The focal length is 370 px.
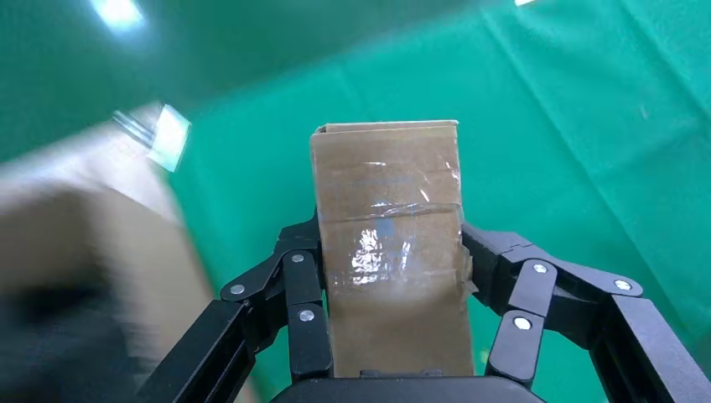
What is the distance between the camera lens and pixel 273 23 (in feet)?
1.712

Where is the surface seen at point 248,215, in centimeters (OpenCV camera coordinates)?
(-13.9, 1.2, 46.9)

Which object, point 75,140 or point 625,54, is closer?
point 75,140

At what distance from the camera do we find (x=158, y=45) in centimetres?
48.8

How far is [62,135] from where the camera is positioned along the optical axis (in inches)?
17.63

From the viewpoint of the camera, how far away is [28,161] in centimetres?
43.6

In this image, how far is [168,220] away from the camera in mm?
434

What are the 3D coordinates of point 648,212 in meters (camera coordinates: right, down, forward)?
(0.460, 0.011, 0.569)

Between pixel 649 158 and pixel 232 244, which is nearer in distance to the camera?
pixel 232 244

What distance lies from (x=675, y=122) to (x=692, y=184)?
10.9cm

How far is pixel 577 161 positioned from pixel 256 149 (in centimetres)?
48.4

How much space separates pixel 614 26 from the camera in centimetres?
63.2

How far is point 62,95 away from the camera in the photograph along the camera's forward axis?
0.456 metres

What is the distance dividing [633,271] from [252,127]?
59.6 cm

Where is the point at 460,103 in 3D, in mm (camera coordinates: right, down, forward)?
(158, -155, 551)

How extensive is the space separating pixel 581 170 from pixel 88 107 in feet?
2.302

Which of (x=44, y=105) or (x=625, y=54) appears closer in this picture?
(x=44, y=105)

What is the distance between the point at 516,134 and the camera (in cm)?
55.7

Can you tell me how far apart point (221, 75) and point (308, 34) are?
14.0 cm

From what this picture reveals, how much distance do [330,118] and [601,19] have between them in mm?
519

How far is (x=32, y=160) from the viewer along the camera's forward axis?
0.437 meters
